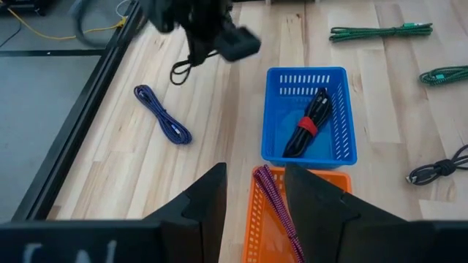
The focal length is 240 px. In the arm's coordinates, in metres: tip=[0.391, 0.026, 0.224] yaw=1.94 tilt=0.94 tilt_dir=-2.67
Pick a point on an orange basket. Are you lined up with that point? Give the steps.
Orange basket: at (267, 245)
Where the gripper would land if lowered straight down: (272, 246)
Offset right in the image ≈ -0.006 m
Offset up in the image ≈ 0.002 m
Image right, in the arm's axes = (cos(yaw), sin(yaw)) = (cos(1.94), sin(1.94)) = (-0.361, 0.933)
Image up, in the arm's axes = (-sin(yaw), cos(yaw)) = (-0.933, -0.361)
Move = offset right × image right + offset up × image up = -0.006 × (-0.361, 0.933) + 0.002 × (-0.933, -0.361) = (0.000, -0.006) m
Target = tip + move = (0.391, 0.026) + (0.000, -0.006) = (0.391, 0.020) m
Distance to move = √(0.000² + (-0.006)²) = 0.006 m
Lined up (within 0.02 m)? 0.006 < 0.02, so yes
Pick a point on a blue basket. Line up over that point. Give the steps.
Blue basket: at (295, 83)
Where the gripper would land if lowered straight down: (272, 246)
Offset right in the image ≈ 0.059 m
Offset up in the image ≈ 0.232 m
Image right, in the arm's axes = (cos(yaw), sin(yaw)) = (cos(1.94), sin(1.94)) = (-0.361, 0.933)
Image up, in the arm's axes = (-sin(yaw), cos(yaw)) = (-0.933, -0.361)
Move = offset right × image right + offset up × image up = 0.059 × (-0.361, 0.933) + 0.232 × (-0.933, -0.361) = (-0.238, -0.029) m
Target = tip + move = (0.391, 0.026) + (-0.238, -0.029) = (0.153, -0.003) m
Distance to move = √((-0.238)² + (-0.029)²) = 0.240 m
Lined up to begin with (within 0.02 m)? 0.240 ≥ 0.02, so no
